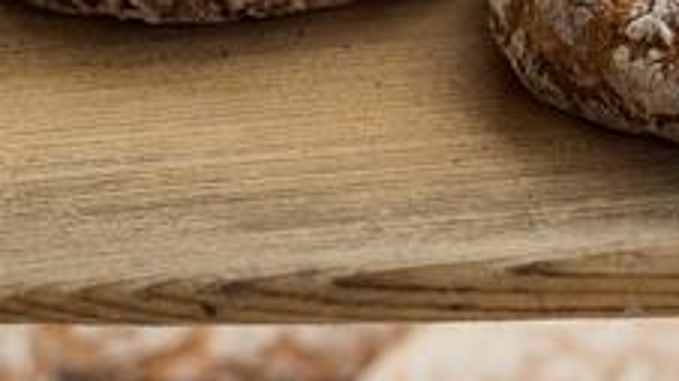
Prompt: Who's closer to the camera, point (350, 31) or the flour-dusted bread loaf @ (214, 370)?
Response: Point (350, 31)

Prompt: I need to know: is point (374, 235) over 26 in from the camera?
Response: Yes

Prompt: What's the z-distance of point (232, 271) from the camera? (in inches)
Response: 59.4 in

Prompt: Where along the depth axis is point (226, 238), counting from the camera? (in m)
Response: 1.527 m

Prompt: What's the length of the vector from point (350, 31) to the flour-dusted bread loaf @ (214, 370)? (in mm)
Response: 384 mm

